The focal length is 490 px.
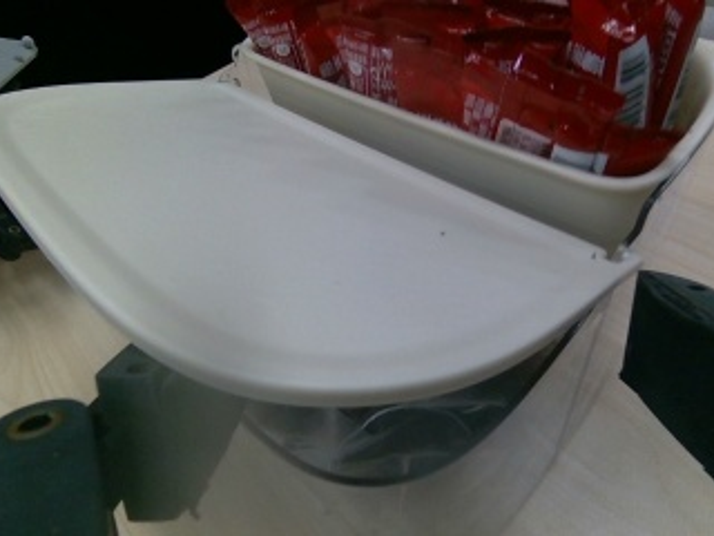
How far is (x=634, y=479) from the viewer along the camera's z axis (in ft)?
0.589

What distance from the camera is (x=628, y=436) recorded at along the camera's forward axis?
190 millimetres

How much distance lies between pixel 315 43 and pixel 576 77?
8.7 centimetres

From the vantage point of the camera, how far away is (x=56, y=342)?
0.296 metres

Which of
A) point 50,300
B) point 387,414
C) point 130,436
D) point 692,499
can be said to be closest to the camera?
point 130,436

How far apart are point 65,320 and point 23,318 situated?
32 millimetres

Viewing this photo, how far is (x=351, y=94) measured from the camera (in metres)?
0.149

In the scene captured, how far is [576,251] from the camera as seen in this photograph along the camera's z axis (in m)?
0.097

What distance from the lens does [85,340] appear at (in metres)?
0.292

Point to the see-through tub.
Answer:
(431,436)

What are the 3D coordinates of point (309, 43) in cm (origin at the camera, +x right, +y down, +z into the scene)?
(-1.5, -7.3, 15.9)

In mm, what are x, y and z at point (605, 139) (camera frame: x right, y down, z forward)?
(54, -28, 101)

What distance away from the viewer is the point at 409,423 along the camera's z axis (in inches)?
4.85

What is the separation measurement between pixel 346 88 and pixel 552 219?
3.26 inches

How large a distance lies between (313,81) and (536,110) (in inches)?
3.18

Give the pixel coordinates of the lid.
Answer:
(264, 244)

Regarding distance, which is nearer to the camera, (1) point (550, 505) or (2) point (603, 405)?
(1) point (550, 505)

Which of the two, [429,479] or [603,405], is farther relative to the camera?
[603,405]

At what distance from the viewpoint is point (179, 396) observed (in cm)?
7.4
